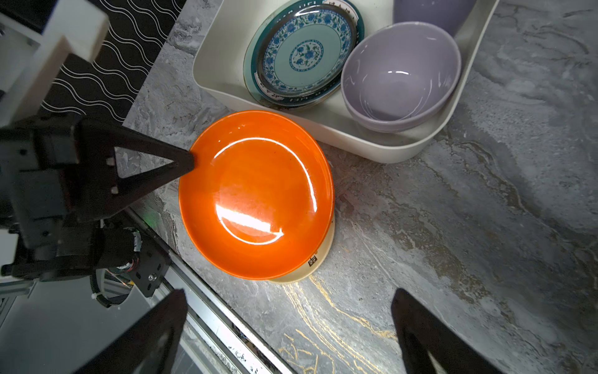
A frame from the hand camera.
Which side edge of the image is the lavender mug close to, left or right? Right
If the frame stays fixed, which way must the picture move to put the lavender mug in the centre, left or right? Left
